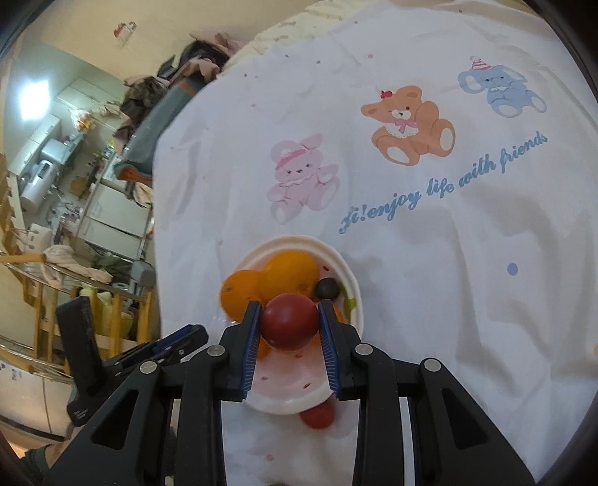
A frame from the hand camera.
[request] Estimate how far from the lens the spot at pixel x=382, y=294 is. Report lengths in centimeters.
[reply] About 18.8 cm.
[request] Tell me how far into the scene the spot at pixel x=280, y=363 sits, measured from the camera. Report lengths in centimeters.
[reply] About 23.4 cm.
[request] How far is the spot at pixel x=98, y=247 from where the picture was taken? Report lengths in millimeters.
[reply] About 1744 mm.
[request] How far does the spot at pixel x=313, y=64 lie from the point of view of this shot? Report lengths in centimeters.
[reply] About 38.0 cm.
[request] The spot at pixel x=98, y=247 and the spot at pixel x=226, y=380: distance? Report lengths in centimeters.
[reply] About 256.1 cm.
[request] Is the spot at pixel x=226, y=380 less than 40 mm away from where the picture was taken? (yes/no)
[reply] No.
